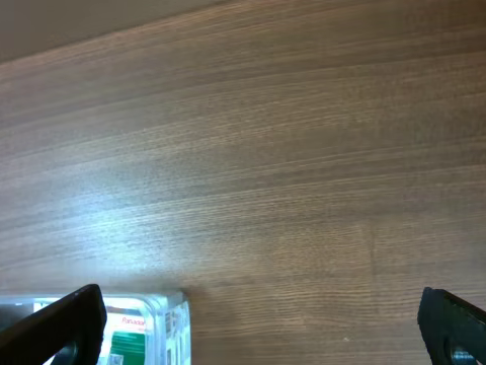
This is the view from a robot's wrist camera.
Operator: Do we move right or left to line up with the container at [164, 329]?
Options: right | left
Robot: left
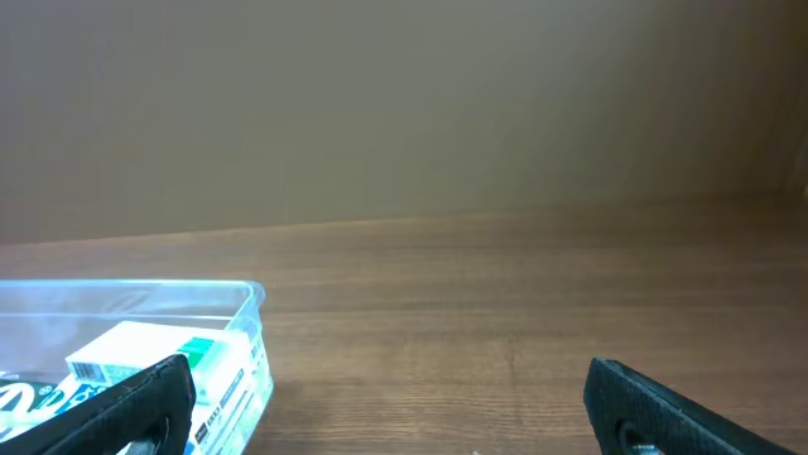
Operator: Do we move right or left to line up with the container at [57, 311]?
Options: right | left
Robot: left
